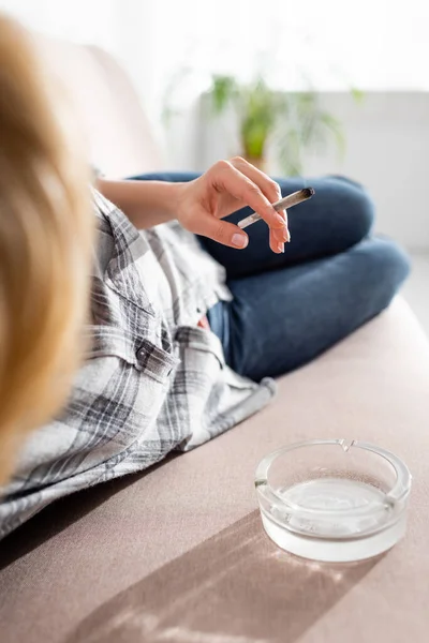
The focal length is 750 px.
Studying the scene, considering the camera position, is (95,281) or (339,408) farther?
(339,408)

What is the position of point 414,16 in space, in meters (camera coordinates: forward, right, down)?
(2.95, 0.78, -1.20)

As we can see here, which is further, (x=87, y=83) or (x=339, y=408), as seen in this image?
(x=87, y=83)

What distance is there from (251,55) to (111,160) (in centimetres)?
178

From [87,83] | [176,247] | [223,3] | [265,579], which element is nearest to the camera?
[265,579]

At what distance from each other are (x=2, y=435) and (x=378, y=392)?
57 centimetres

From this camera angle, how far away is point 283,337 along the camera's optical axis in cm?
110

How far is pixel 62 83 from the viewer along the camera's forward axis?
46 cm

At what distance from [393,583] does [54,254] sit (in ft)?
1.08

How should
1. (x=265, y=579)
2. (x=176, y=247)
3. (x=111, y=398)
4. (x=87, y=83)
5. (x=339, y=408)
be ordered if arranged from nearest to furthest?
(x=265, y=579), (x=111, y=398), (x=339, y=408), (x=176, y=247), (x=87, y=83)

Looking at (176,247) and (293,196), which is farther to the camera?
(176,247)

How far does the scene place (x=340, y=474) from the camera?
0.67 m

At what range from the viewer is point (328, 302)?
118cm

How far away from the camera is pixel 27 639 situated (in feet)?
1.64

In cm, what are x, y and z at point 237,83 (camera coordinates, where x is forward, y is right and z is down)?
(287, 9, -91)

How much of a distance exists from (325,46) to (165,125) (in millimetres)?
725

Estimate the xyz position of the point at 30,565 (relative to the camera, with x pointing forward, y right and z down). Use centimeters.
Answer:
(59, -14, 19)

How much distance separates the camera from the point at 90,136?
1.36 m

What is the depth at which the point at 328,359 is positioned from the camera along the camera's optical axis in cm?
110

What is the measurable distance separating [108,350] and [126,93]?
1.21 meters

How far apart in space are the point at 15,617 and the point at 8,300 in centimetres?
24

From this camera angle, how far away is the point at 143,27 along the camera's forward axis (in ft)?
9.19

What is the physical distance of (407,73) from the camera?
10.1 ft
